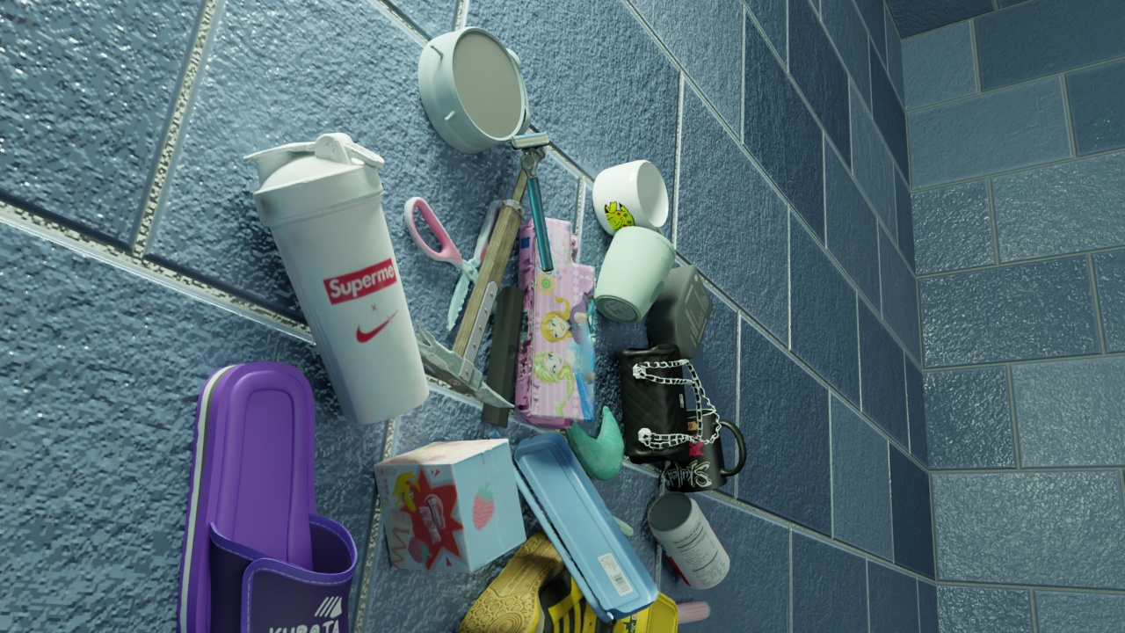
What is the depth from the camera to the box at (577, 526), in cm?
78.5
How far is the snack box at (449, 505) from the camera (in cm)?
69.1
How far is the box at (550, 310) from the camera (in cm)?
88.4
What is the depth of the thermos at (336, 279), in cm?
63.5
